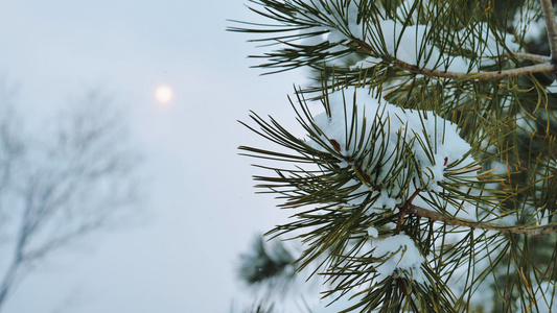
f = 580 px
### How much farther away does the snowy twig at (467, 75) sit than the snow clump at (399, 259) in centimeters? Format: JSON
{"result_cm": 7.6}

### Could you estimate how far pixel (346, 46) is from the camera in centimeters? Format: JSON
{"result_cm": 45.7}

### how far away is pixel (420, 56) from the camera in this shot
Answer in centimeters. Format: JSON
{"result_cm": 44.2}

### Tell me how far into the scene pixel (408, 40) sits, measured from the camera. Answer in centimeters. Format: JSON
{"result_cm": 45.5}

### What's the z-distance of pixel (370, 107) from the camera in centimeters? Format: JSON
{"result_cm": 33.3}

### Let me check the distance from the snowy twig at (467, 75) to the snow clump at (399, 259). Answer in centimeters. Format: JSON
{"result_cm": 16.1}

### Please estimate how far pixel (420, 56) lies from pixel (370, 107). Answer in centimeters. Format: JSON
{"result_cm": 13.2}

